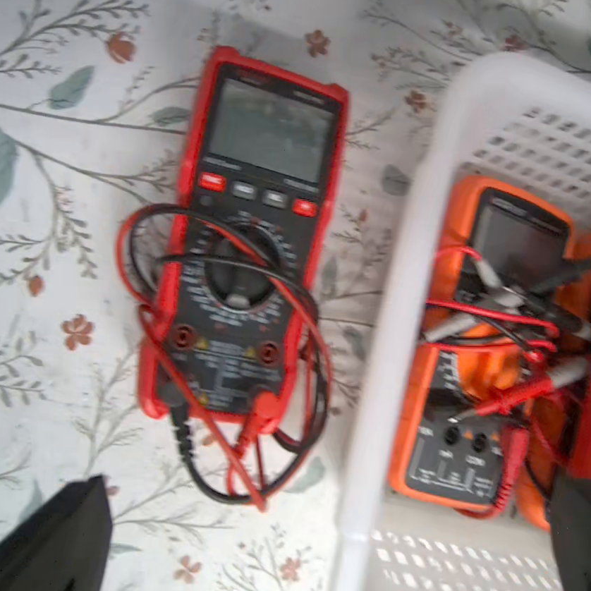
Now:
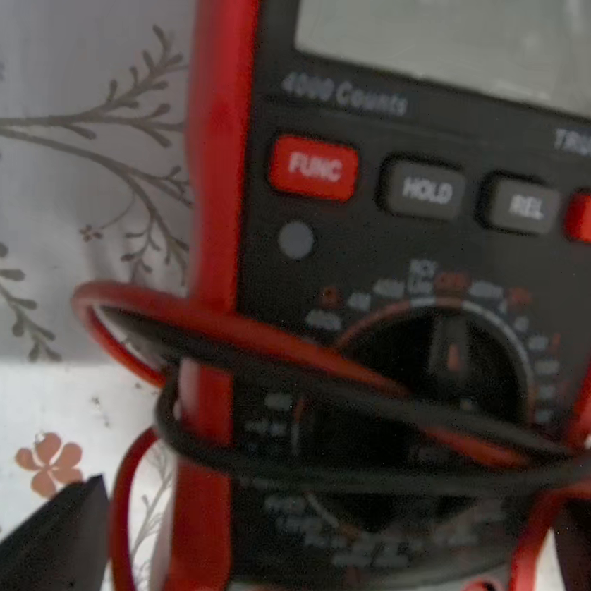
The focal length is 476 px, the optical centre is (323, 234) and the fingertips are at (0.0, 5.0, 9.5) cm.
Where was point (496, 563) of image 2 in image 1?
[277, 336]
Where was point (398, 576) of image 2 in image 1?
[236, 331]
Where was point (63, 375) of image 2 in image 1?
[94, 286]
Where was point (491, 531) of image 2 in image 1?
[274, 320]
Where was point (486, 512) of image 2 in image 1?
[271, 309]
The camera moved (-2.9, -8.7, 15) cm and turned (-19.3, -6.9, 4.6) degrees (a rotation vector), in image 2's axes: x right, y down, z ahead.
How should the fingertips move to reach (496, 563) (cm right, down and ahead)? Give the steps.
Same point in image 1: (277, 336)
Lens distortion: small
Corrected for the turn = (277, 336) rotated by (19.3, 6.9, -4.6) degrees = (337, 175)
Parallax in y = 175 − 563 = -388 px
Pixels from centre = 175 − 234 = -59 px
Depth = (focal length × move down − pixels from centre × move ahead) / parallax = (476 × (-8.7) − (-59) × 15) / (-388) = (-4141.2 − (-885)) / (-388) = -3256.2 / (-388) = 8.4 cm
Right of the camera ≈ 3.1 cm
Down from the camera ≈ 5.4 cm
From the fingertips = (right, down, depth) − fingertips = (3.1, 5.4, 8.4) − (0.0, 5.0, 9.5) = (3.1, 0.4, -1.1) cm
Would the fingertips close on that exact spot? maybe
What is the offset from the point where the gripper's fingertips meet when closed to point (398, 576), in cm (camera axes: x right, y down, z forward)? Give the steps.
Same point in image 1: (236, 331)
Lens distortion: small
Corrected for the turn = (236, 331) rotated by (19.3, 6.9, -4.6) degrees = (297, 173)
Parallax in y = 173 − 576 = -403 px
Pixels from centre = 173 − 234 = -61 px
Depth = (focal length × move down − pixels from centre × move ahead) / parallax = (476 × (-8.7) − (-61) × 15) / (-403) = (-4141.2 − (-915)) / (-403) = -3226.2 / (-403) = 8.0 cm
Right of the camera ≈ 1.3 cm
Down from the camera ≈ 5.4 cm
From the fingertips = (right, down, depth) − fingertips = (1.3, 5.4, 8.0) − (0.0, 5.0, 9.5) = (1.3, 0.4, -1.5) cm
Would the fingertips close on that exact spot? yes
